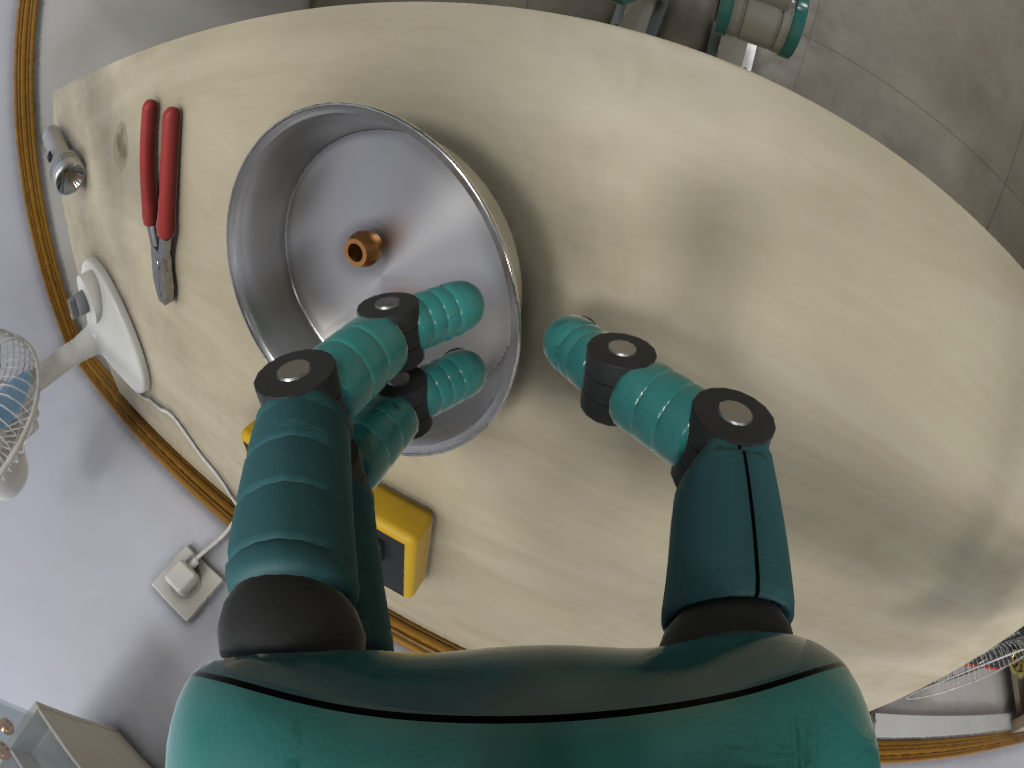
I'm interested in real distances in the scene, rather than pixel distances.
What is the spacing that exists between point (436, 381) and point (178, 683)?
1.856 feet

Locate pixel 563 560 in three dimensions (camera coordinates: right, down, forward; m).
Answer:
(0.034, 0.115, 0.257)

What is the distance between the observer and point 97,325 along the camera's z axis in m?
0.353

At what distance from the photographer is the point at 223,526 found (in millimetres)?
493

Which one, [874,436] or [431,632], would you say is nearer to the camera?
[874,436]

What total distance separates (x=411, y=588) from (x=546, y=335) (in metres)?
0.277

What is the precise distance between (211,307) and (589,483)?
0.977 ft

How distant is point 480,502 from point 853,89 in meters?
1.026

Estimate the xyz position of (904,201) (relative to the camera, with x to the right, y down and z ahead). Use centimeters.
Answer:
(13.3, -6.2, 8.9)

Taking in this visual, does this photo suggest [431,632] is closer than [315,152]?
No

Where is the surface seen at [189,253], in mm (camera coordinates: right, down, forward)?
(-243, -99, 243)

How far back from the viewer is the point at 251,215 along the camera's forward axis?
157mm

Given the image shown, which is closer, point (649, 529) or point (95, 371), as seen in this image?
point (649, 529)

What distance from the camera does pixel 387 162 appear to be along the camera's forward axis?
14.3 centimetres

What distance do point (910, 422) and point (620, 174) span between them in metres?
0.161

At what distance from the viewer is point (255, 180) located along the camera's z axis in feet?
0.467

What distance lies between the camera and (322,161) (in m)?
0.152

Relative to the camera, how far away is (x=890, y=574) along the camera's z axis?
16.4cm

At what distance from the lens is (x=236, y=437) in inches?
14.44

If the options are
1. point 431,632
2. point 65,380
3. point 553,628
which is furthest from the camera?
point 65,380

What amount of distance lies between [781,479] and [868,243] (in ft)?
0.366

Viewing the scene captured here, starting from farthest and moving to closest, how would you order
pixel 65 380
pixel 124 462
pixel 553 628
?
1. pixel 65 380
2. pixel 124 462
3. pixel 553 628

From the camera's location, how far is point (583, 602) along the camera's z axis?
11.02 inches
